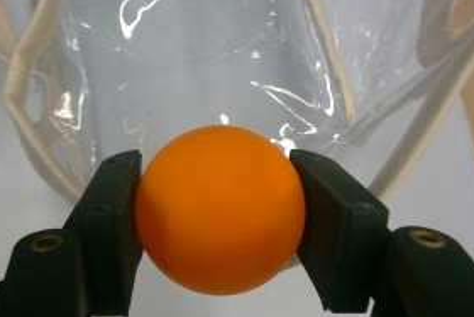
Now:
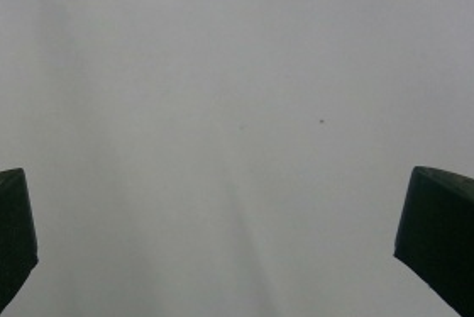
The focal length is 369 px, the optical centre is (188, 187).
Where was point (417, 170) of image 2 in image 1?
on the gripper
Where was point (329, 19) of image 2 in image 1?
[288, 272]
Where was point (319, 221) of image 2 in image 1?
out of view
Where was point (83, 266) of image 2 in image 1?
out of view
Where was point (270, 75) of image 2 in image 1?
[236, 309]
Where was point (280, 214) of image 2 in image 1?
out of view
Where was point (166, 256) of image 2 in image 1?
out of view
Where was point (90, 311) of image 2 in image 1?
out of view
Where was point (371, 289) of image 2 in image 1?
out of view
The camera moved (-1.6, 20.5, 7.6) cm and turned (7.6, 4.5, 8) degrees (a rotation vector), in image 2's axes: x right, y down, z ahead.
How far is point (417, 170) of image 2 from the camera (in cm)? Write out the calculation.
Same point in image 1: it moves with the camera, so can't triangulate
Estimated depth ≈ 8.3 cm
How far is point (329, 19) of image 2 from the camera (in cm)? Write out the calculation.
Same point in image 1: (288, 272)
Lens distortion: small
With the camera's turn undone = (288, 272) rotated by (-7.6, -4.5, -8) degrees = (275, 310)
Parallax in y = 310 - 19 = 291 px
Pixels from centre = 310 - 187 = 123 px
Depth = (focal length × move down - pixels from centre × move ahead) / parallax = (369 × 20.5 - 123 × 7.6) / 291 = (7564.5 - 934.8) / 291 = 6629.7 / 291 = 22.8 cm
